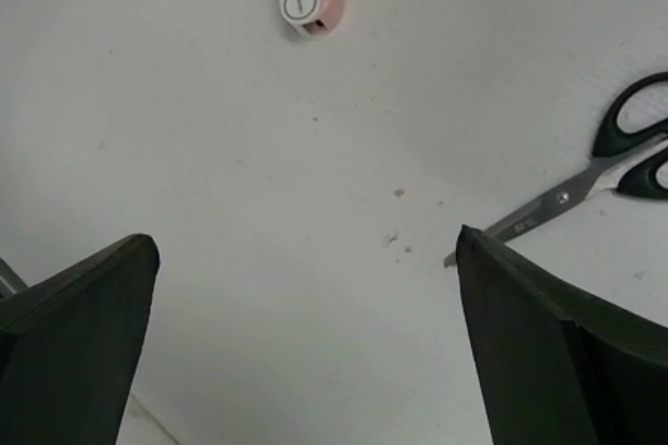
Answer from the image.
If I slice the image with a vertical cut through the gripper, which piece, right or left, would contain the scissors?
right
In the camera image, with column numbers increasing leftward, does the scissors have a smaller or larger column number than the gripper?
smaller
